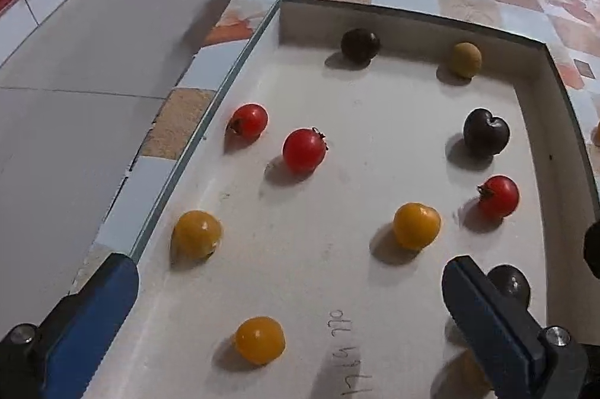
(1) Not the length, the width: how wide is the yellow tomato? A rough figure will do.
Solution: 24 millimeters
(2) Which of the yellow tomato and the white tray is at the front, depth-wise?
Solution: The yellow tomato
